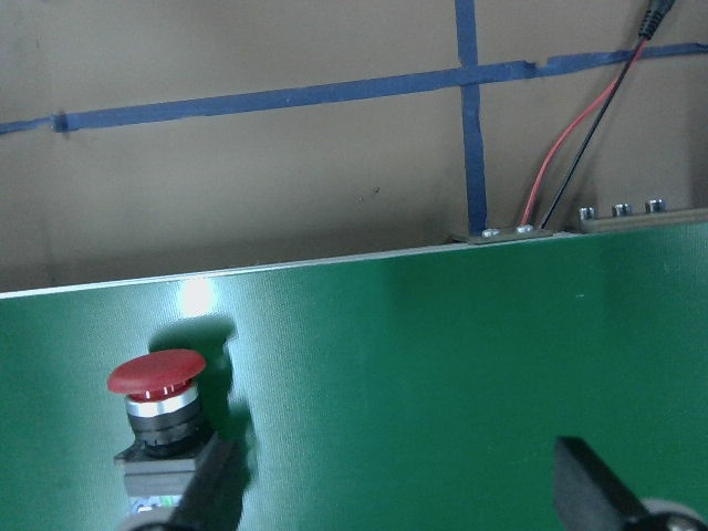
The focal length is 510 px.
From the look of it, the spot at column 187, row 438 is two hundred twenty-nine millimetres from the camera.
The spot at column 80, row 174 lies at a distance from the spot at column 352, row 409 of about two hundred thirteen millimetres.
The spot at column 352, row 409 is at a depth of two hundred thirty-three millimetres.
The spot at column 386, row 148 is at a depth of two hundred eighty-seven millimetres.
From the spot at column 519, row 124 to the spot at column 386, row 148 it is seventy-three millimetres.
The vector from the spot at column 187, row 438 to the spot at column 27, row 324 has a length of ninety-four millimetres.
